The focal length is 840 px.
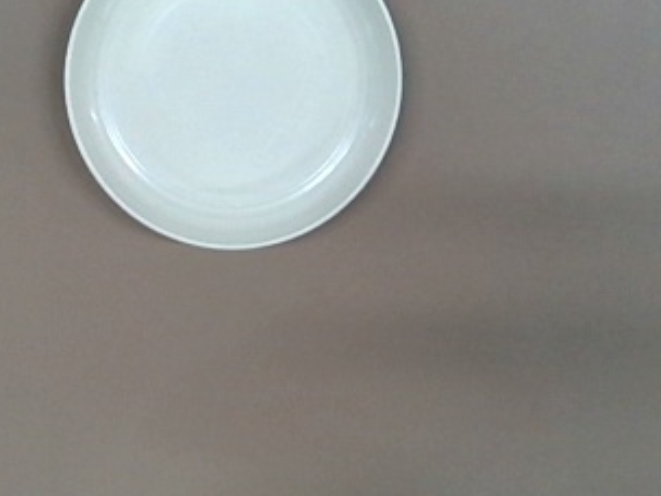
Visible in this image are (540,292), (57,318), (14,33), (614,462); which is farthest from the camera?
(614,462)

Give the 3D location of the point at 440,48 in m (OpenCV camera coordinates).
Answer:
(0.066, -0.122, 0.525)

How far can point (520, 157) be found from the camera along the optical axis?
554mm

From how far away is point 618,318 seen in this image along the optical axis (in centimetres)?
59.8

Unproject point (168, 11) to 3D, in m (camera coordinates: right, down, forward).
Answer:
(-0.097, -0.140, 0.491)

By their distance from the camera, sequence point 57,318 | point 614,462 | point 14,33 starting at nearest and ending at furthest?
point 14,33 → point 57,318 → point 614,462

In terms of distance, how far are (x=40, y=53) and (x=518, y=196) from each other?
315mm

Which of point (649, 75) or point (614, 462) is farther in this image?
point (614, 462)

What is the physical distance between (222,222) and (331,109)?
0.097 meters

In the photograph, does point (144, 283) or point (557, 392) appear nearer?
point (144, 283)

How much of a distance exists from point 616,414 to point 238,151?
32.7 cm

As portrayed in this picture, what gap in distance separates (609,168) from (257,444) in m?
0.299

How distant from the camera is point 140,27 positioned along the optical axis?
0.490m

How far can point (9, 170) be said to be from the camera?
0.512m

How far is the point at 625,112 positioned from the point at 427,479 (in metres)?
0.285

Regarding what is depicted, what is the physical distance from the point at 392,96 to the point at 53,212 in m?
0.225

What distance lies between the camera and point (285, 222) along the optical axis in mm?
532

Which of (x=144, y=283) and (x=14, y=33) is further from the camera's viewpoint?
(x=144, y=283)

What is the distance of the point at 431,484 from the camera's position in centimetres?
62.1

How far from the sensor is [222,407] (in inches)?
22.94

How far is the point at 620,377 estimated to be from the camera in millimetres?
612

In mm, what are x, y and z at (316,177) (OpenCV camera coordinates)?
(-10, -44, 531)

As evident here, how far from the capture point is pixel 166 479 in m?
0.595
